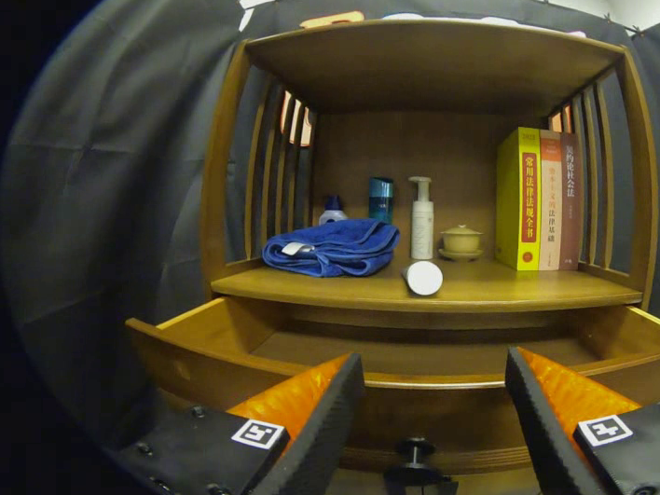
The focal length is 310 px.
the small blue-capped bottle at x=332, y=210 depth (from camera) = 67.1 cm
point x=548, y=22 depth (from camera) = 84.4 cm
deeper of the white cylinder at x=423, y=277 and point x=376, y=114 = point x=376, y=114
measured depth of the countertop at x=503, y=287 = 31.5 cm
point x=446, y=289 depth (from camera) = 32.9 cm
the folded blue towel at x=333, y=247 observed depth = 42.9 cm
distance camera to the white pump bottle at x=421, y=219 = 60.4 cm
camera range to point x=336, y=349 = 45.2 cm
